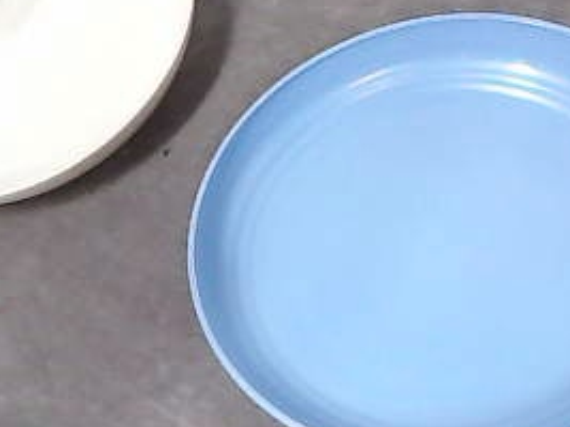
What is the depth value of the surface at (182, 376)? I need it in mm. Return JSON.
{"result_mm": 401}

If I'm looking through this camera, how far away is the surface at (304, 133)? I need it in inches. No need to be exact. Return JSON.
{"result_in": 17}

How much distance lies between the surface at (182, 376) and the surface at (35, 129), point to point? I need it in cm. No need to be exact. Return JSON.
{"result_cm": 16}

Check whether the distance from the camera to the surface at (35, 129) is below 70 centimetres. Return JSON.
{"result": true}

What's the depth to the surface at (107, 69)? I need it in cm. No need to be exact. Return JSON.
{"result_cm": 49}

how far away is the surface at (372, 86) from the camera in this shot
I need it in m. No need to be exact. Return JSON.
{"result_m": 0.44}

